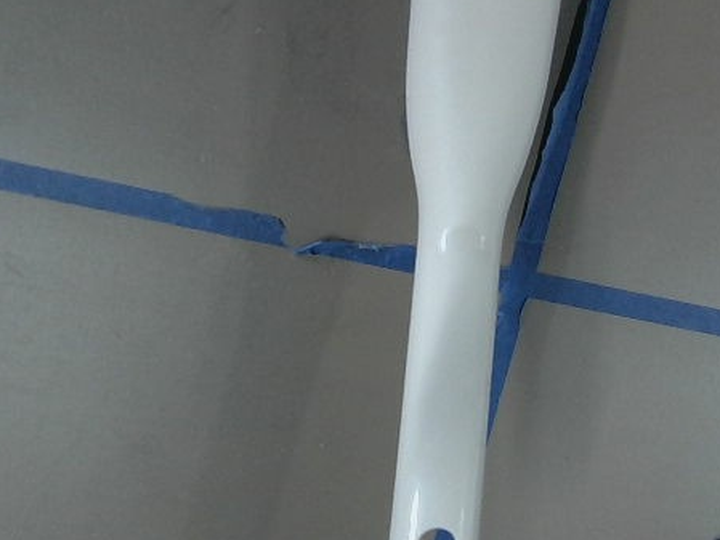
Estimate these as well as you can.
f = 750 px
### Any idea how far the spot at (207, 242) is from the spot at (400, 382), in centimeters? Leave out the unit.
8.3

### how far the spot at (319, 527) from the spot at (345, 420)
Give it in centimeters. Leave out the unit.
4.6

### What distance is the spot at (605, 279) from the camera at, in centimeters? Leave out the unit.
25.7

### How far into the scene is the spot at (159, 465), counting from the camera, in centimeters? Leave out the unit.
27.7

### How much distance separates the camera from the spot at (400, 382), in centimeters? Leave out the unit.
26.8

### Depth to the spot at (364, 237), please. Give it in centimeters. Leave out the unit.
25.4

### Is the spot at (345, 420) more distant from the camera than 40cm?
no

### Depth to the spot at (319, 527), please. Give it in centimeters. Leave out the unit.
28.4

